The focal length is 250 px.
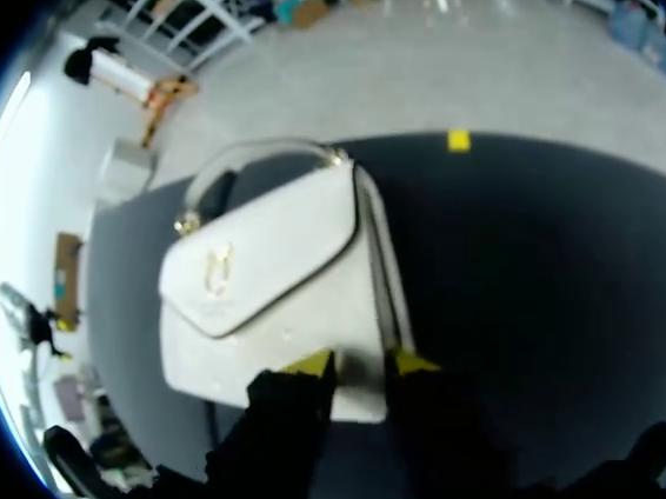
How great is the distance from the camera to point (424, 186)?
6.08 inches

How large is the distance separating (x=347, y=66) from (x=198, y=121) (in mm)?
1492

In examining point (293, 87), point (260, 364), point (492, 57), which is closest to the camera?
point (260, 364)

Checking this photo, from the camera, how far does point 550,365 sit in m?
0.10

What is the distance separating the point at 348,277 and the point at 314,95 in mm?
1441

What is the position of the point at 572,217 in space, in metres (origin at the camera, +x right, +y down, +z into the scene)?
(0.152, -0.022, 0.104)

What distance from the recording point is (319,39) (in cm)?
138.9

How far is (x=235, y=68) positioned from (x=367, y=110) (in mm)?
1741

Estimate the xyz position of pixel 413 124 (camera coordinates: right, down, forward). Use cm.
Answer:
(33.9, -55.1, 95.5)

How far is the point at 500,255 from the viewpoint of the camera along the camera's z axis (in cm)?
12.6

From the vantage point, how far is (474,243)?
13.4 centimetres

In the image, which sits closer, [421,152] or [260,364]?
[260,364]

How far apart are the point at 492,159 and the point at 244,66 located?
250.2 centimetres

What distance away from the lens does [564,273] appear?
10.4 cm

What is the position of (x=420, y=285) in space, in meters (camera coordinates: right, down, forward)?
(0.053, 0.022, 0.146)

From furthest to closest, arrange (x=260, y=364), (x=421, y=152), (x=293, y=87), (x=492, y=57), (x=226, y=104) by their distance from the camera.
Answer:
(x=226, y=104) → (x=293, y=87) → (x=492, y=57) → (x=421, y=152) → (x=260, y=364)

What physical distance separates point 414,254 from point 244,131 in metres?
1.66

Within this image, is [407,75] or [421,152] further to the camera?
[407,75]

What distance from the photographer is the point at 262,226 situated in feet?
0.47

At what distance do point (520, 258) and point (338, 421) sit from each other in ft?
0.55

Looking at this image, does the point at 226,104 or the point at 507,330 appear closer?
the point at 507,330

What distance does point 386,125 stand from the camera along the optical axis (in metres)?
1.01

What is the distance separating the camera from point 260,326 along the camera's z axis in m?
0.13
